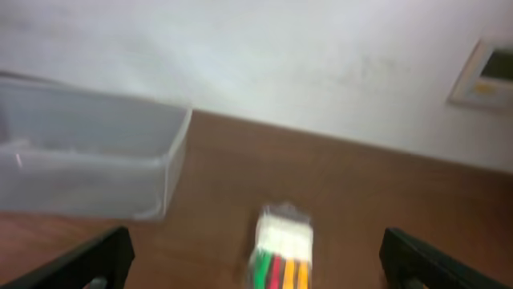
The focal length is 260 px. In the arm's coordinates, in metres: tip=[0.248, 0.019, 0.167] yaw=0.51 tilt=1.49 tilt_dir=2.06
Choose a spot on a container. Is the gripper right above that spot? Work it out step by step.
Container: pixel (93, 144)
Where the gripper would land: below the picture
Error right in the picture ≈ -0.254 m
Error up in the picture ≈ 0.320 m
Picture right, in the arm's axes = (cos(yaw), sin(yaw)) = (cos(0.51), sin(0.51)) = (0.873, 0.488)
Picture up, in the arm's axes = (-sin(yaw), cos(yaw)) = (-0.488, 0.873)
Move = error right · picture right + error up · picture up = -0.254 · (0.873, 0.488) + 0.320 · (-0.488, 0.873) = (-0.378, 0.155) m
Goal = tip + move = (0.248, 0.019) + (-0.378, 0.155) = (-0.130, 0.174) m
Distance to move = √((-0.378)² + 0.155²) = 0.409 m
Lined up (within 0.02 m)? 0.409 ≥ 0.02, so no
